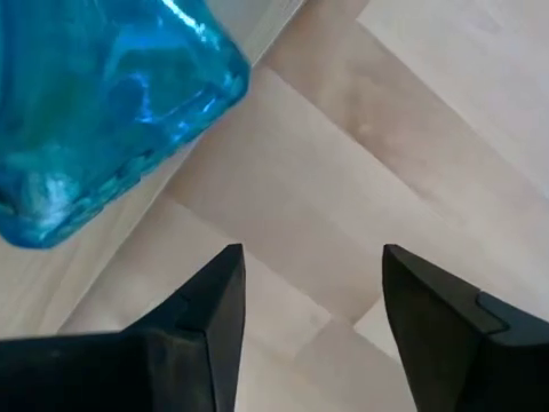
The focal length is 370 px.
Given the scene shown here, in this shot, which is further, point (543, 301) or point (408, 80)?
point (543, 301)

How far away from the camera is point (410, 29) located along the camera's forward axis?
0.196 m

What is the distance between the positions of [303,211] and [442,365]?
0.156 meters

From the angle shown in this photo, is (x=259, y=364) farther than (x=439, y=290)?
Yes

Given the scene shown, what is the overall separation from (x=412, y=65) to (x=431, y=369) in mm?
173

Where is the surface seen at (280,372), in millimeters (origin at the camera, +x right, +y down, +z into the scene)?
(5, 117, 259)

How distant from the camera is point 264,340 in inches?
9.90

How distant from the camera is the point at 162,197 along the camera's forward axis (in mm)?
222

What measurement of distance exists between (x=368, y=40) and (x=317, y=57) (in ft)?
0.096

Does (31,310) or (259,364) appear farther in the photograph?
(259,364)

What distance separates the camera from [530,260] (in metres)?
0.237

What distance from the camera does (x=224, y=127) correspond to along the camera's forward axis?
210 millimetres

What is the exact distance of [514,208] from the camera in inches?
8.91

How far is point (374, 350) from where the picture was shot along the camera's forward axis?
255 mm

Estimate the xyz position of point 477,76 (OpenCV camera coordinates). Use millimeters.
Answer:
(114, -73, 204)

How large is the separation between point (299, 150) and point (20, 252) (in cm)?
15.5

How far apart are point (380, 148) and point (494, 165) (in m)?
0.071

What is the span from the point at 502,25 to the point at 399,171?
3.72 inches

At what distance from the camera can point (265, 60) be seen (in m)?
0.201

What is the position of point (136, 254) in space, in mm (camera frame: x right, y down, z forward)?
(-86, 30, 232)

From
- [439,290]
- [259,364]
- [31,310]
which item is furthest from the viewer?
[259,364]

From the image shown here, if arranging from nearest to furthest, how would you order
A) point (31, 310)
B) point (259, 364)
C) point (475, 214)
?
point (31, 310)
point (475, 214)
point (259, 364)

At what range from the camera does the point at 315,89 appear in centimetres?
20.5
